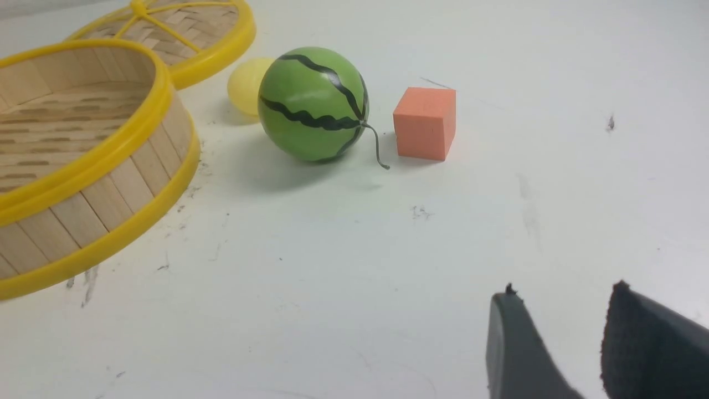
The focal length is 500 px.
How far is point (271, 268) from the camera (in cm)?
29.9
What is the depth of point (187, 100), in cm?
47.1
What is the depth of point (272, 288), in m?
0.29
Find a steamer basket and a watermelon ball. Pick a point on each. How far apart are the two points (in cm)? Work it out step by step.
Steamer basket: pixel (109, 200), depth ≈ 31.1 cm
Watermelon ball: pixel (313, 97), depth ≈ 31.8 cm
Difference in the image plane ≈ 14.1 cm
Depth difference = 31.8 - 31.1 = 0.7 cm
Total distance = √(difference in the image plane² + depth difference²) = √(14.1² + 0.7²) = 14.1 cm
